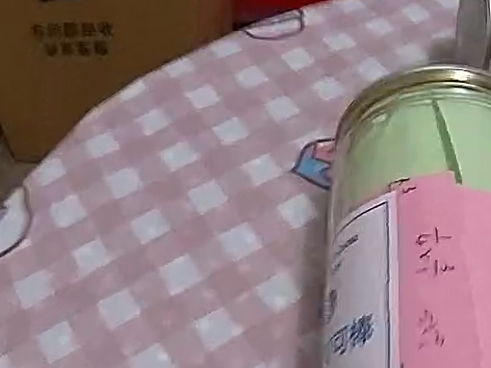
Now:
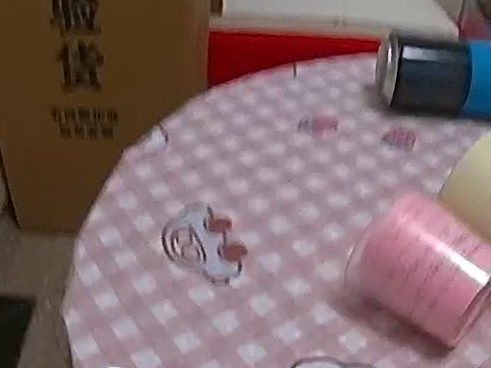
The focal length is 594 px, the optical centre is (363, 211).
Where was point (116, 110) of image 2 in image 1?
[110, 22]
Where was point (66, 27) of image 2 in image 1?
out of view
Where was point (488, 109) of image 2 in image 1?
out of view
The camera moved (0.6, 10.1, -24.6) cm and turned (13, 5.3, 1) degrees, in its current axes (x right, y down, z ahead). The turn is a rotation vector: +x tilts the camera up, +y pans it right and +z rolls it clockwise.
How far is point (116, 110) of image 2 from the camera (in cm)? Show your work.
In image 1: (110, 22)
Lens distortion: too large to triangulate
Depth ≈ 109.4 cm
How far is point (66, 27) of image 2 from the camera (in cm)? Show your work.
In image 1: out of view, so can't triangulate
Depth ≈ 96.5 cm
